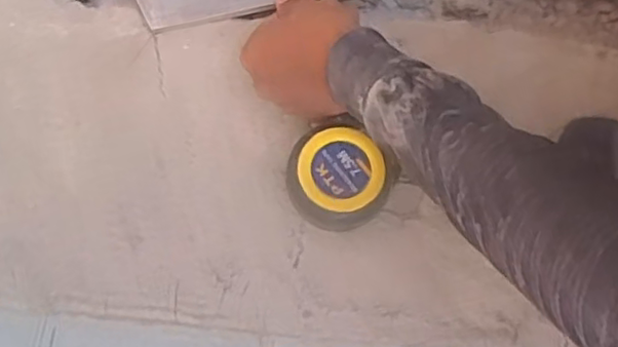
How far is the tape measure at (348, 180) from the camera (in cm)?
45.2
